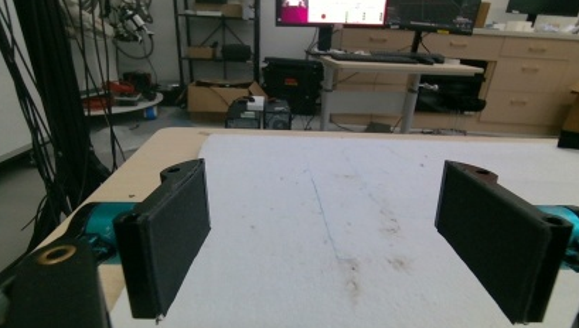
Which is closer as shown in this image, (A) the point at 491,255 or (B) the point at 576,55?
(A) the point at 491,255

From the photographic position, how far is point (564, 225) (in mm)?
63

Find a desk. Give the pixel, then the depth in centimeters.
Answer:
(388, 67), 148.6 centimeters

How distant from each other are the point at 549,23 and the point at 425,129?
148.6 cm

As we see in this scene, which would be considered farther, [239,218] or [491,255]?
[239,218]

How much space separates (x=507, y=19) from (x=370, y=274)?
3544 mm

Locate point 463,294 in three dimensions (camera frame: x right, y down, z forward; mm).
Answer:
(116, 88, 203)

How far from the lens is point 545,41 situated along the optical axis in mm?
2450

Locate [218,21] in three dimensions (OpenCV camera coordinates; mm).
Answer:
(-699, -1408, 3032)

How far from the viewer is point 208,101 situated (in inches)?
99.22

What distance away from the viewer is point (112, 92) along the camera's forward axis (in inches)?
95.85

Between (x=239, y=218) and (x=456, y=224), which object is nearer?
(x=456, y=224)

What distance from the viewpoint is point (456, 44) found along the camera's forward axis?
2485 millimetres

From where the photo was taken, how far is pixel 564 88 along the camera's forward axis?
101.58 inches

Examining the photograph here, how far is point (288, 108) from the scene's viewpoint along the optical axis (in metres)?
1.812

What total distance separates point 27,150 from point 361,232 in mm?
2412

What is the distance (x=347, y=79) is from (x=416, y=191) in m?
2.348

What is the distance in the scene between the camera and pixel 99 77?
238.7 cm
